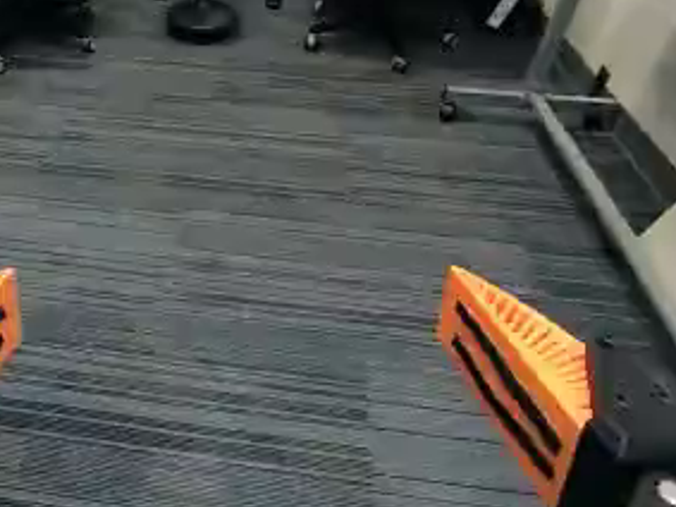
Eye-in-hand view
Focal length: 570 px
distance camera to pixel 242,386:
1.2 m
depth to pixel 314,259:
1.5 m
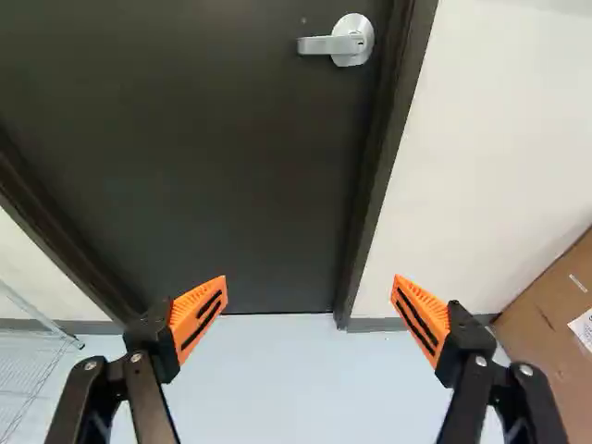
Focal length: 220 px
distance camera to pixel 170,171:
0.6 m
depth to pixel 288,31:
0.4 m
